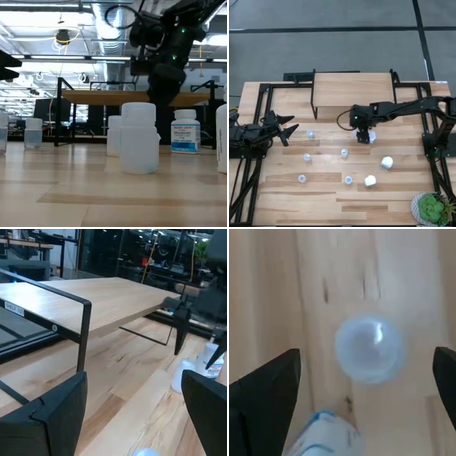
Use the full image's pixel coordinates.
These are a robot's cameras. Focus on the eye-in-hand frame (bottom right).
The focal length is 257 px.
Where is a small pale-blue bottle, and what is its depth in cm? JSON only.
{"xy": [370, 349], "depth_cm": 17.3}
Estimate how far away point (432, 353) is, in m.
0.17
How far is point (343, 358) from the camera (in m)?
0.17
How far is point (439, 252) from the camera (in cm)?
17.5
